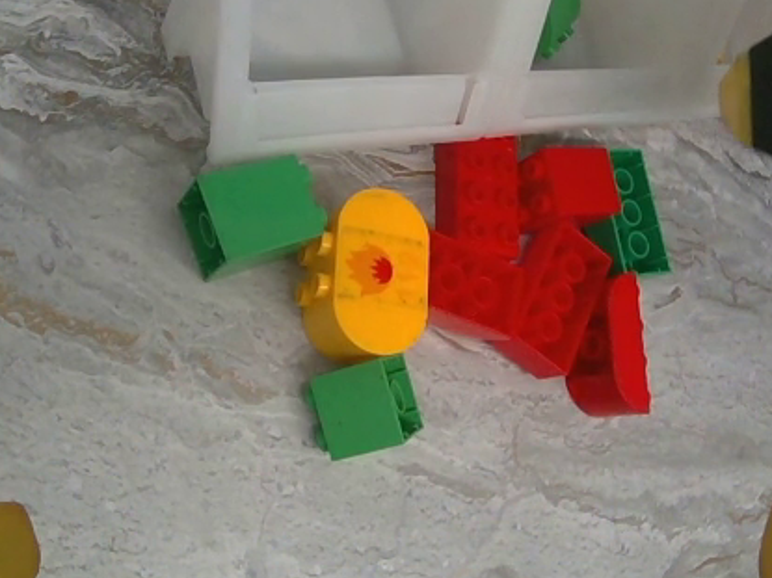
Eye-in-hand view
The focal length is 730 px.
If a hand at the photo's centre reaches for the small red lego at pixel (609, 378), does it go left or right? right
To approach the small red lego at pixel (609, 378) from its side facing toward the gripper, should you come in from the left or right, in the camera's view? left
